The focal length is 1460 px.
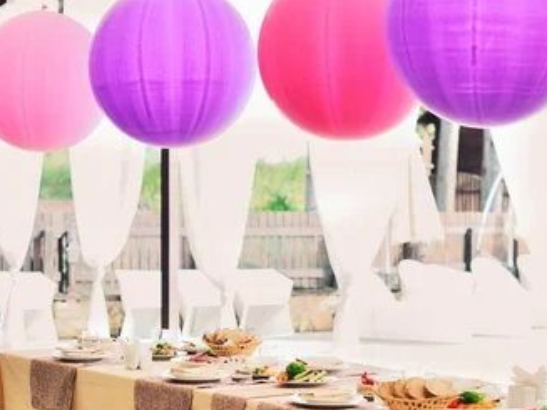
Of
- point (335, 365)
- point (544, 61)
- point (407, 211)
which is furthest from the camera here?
point (407, 211)

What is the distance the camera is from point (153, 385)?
5.42 m

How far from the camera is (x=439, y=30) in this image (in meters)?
3.97

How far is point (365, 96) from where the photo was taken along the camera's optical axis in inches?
187

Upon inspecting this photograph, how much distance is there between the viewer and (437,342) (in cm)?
1210

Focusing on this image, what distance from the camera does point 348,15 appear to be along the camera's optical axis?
15.4 feet

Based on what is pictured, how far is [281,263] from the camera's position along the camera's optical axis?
14.7 m

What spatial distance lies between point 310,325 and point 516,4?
10.4 metres

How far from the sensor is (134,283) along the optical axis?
517 inches

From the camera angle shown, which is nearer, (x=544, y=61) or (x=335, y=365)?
(x=544, y=61)

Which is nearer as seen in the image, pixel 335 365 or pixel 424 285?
pixel 335 365

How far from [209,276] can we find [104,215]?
1458 mm

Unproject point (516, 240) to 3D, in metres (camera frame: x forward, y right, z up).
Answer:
(13.48, 2.25, -0.33)

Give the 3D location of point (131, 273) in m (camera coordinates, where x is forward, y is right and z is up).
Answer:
(13.12, -1.26, -0.61)

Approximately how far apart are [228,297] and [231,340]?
3223 mm

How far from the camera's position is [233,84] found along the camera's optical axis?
206 inches

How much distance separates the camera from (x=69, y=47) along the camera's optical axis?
5932 mm

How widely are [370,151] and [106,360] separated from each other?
2.60 m

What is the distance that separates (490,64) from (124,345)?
2461mm

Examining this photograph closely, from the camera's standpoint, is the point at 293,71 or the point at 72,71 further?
the point at 72,71

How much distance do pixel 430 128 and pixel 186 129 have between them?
8.96 metres

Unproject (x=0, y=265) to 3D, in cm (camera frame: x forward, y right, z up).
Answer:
(1621, -297, -65)

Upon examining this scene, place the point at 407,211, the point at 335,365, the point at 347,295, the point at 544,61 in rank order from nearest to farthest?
the point at 544,61
the point at 335,365
the point at 347,295
the point at 407,211
